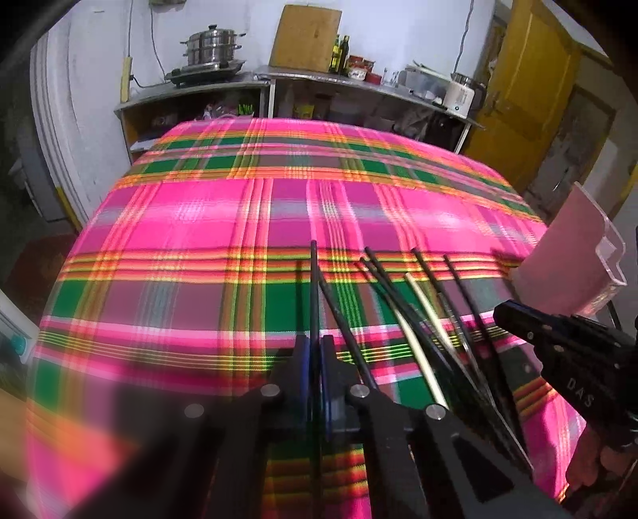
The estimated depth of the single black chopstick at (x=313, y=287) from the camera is 17 cm.
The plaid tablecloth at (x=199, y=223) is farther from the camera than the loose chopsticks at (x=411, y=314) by 3 cm.
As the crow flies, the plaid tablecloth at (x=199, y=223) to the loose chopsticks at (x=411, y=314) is 19 cm.
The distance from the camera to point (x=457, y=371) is 14 cm.
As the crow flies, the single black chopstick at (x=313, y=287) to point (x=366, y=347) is 5 cm.
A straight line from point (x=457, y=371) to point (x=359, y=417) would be 11 cm long.
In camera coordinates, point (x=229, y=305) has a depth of 15 cm.
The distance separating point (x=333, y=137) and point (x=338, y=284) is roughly 29 cm.
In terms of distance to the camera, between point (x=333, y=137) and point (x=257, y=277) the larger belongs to point (x=333, y=137).
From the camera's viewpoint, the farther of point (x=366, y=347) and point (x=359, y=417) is point (x=366, y=347).
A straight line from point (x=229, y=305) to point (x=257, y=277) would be 3 cm long.
